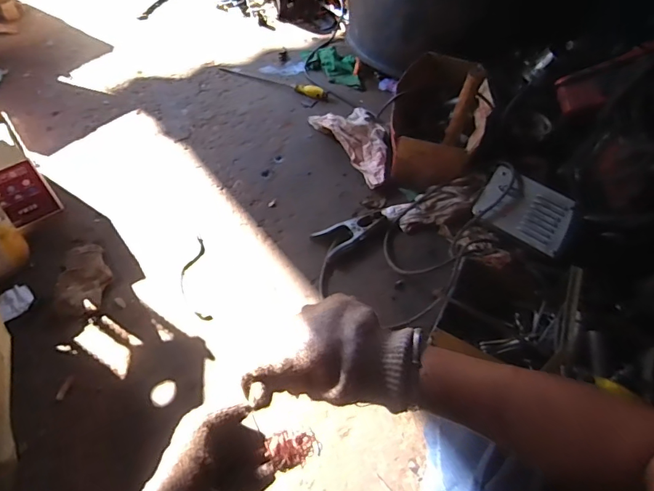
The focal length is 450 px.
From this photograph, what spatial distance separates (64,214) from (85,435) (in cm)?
56.8

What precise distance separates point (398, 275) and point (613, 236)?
456 millimetres

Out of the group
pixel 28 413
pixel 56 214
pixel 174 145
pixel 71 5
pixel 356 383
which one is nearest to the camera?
pixel 356 383

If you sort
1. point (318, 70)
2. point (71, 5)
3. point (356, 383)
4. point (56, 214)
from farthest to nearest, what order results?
point (71, 5) > point (318, 70) > point (56, 214) > point (356, 383)

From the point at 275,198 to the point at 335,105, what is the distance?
1.378 ft

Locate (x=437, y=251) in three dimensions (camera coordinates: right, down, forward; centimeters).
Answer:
(26.0, 1.4, 104.1)

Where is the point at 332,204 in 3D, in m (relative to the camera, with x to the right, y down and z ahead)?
(0.018, -0.105, 1.158)

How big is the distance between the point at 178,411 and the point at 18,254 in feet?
1.70

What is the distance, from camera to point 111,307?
989 mm

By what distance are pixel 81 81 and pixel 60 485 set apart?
1197 millimetres

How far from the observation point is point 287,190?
1196 mm

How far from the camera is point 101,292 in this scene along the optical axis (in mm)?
996

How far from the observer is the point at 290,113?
135.8 cm

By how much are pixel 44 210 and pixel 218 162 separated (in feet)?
1.41

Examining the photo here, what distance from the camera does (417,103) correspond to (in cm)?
124.9

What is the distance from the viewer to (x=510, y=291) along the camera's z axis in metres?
0.89

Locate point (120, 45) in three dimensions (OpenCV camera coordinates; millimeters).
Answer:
(-712, -693, 1581)

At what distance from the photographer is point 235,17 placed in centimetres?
166.5

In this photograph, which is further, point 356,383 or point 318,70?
point 318,70

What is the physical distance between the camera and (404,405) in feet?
1.19

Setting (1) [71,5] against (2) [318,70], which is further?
(1) [71,5]

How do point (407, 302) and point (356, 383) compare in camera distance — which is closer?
point (356, 383)

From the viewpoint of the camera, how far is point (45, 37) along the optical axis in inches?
61.25
